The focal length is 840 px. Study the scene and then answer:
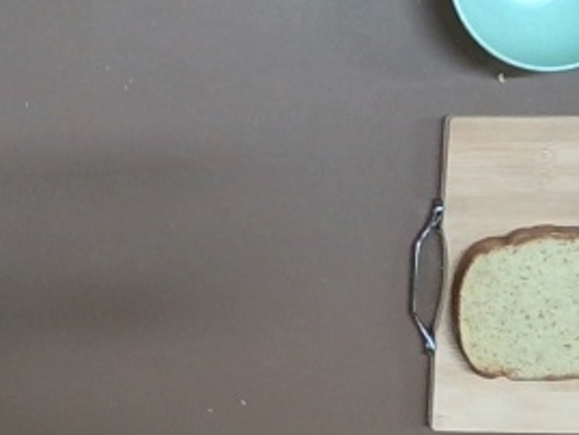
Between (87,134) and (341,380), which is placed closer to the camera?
(87,134)

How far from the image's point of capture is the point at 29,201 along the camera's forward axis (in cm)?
59.8

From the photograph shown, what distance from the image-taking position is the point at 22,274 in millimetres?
609

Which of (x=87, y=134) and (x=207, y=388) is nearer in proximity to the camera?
(x=87, y=134)

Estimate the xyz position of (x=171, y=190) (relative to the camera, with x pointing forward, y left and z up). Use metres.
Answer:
(0.601, 0.087, 0.019)

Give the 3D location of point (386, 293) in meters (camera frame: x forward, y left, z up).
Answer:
(0.623, -0.070, -0.057)

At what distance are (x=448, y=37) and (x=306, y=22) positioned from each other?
0.099 m

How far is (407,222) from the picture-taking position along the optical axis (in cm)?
61.3

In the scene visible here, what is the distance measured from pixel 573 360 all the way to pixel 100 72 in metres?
0.403

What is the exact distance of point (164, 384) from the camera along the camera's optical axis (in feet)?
2.069

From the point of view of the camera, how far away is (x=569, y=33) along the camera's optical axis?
22.28 inches

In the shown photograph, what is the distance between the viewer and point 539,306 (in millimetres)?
620

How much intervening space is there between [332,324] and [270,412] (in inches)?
3.34

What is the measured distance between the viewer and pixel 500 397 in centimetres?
63.3

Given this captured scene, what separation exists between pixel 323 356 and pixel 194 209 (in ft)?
0.484

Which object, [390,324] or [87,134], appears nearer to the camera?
[87,134]

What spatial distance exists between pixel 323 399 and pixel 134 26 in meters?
0.309

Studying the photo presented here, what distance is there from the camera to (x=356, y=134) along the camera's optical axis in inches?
23.59

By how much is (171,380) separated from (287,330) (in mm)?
97

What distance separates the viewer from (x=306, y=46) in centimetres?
58.5

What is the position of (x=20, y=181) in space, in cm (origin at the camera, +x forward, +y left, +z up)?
(59.5, 19.7, 2.6)
